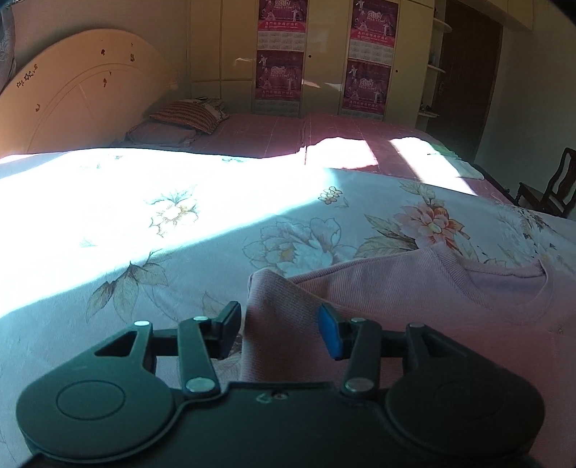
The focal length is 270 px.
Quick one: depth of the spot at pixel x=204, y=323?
I'd estimate 10.4 cm.
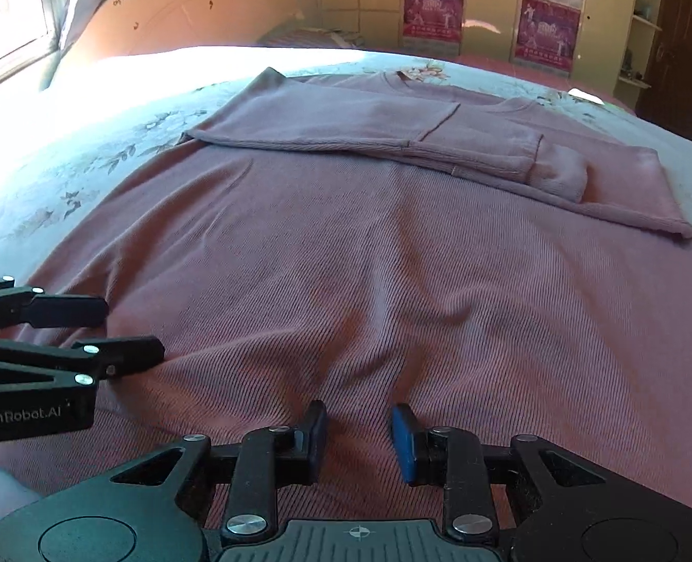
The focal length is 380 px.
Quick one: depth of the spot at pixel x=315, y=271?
I'd estimate 20.2 cm.
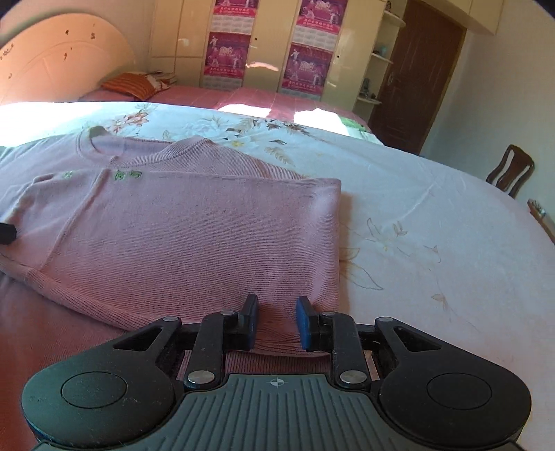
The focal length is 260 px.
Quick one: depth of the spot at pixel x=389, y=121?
I'd estimate 270.1 cm.
